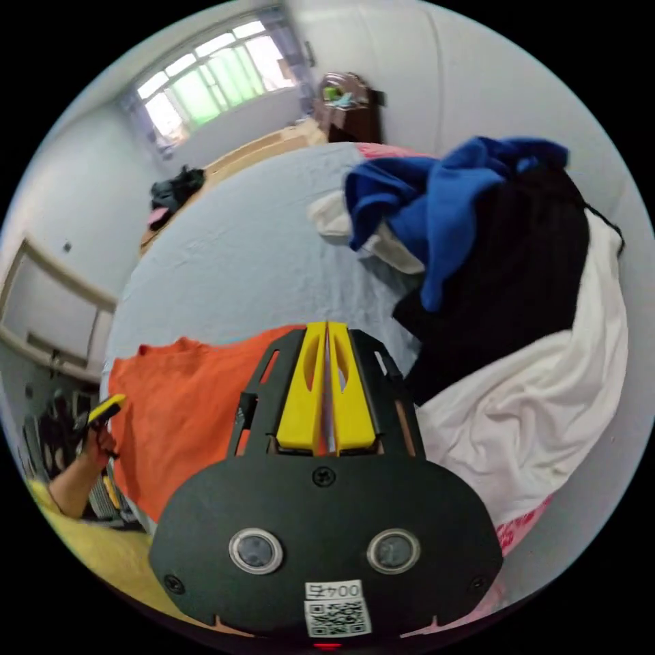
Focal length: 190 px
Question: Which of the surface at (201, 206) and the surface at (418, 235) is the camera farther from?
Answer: the surface at (201, 206)

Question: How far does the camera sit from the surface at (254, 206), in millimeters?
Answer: approx. 465 mm

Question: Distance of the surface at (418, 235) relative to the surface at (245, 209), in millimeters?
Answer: approx. 537 mm

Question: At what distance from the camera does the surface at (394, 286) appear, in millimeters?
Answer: approx. 287 mm

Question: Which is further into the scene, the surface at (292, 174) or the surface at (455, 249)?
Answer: the surface at (292, 174)

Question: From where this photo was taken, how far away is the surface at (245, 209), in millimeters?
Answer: approx. 472 mm

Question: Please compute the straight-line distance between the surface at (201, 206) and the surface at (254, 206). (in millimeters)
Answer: approx. 376 mm

